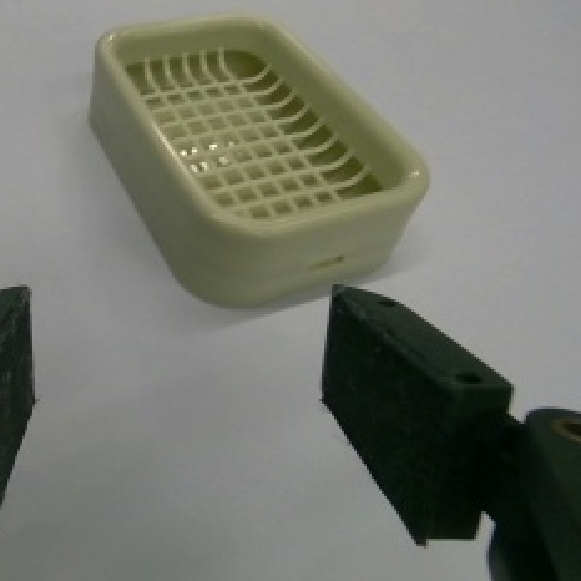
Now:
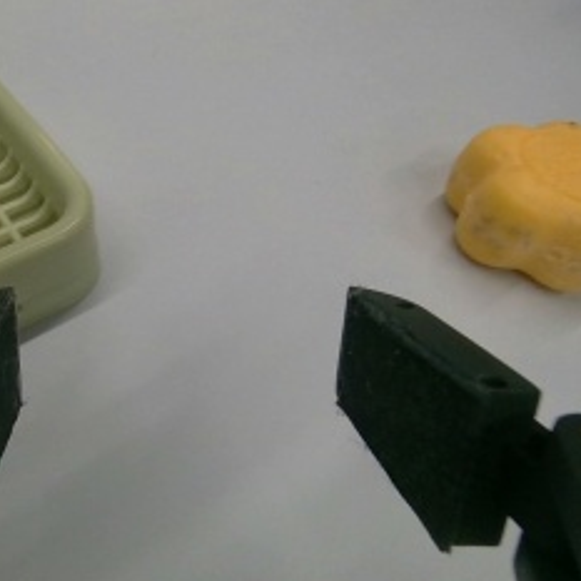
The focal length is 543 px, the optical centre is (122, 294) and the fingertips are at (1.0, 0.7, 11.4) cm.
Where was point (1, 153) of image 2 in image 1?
[309, 120]
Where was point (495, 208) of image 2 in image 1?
out of view
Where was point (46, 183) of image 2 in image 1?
[366, 151]
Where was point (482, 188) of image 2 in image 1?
out of view
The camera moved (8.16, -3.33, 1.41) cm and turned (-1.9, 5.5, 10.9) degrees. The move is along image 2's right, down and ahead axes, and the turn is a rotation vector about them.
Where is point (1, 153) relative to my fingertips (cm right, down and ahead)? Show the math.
Match in image 1: (309, 120)
Lens distortion: small
Without the rotation = (309, 120) rotated by (1.9, -5.5, -10.9) degrees = (218, 78)
Shift in x = 218 - 1 = 217 px
Pixels from centre = 218 - 122 = 96 px
Depth = (focal length × move right - pixels from centre × move ahead) / shift = (543 × 8.16 - 96 × 1.41) / 217 = (4430.88 - 135.36) / 217 = 4295.52 / 217 = 19.8 cm
Right of the camera = (x - centre x) × depth / focal length = (1 - 122) × 19.8 / 543 = -4.4 cm
Down from the camera = (y - centre y) × depth / focal length = (153 - 294) × 19.8 / 543 = -5.1 cm
Offset = (right, down, depth) - fingertips = (-4.4, -5.1, 19.8) - (1.0, 0.7, 11.4) = (-5.4, -5.8, 8.4) cm
Would closing now pinch that exact spot? no
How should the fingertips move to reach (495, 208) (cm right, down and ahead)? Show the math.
Match in image 1: out of view, so can't triangulate
Estimated depth ≈ 17.9 cm
Right of the camera = (x - centre x) × depth / focal length = (495 - 122) × 17.9 / 543 = 12.3 cm
Down from the camera = (y - centre y) × depth / focal length = (208 - 294) × 17.9 / 543 = -2.8 cm
Offset = (right, down, depth) - fingertips = (12.3, -2.8, 17.9) - (1.0, 0.7, 11.4) = (11.3, -3.5, 6.5) cm
Would closing now pinch that exact spot? no
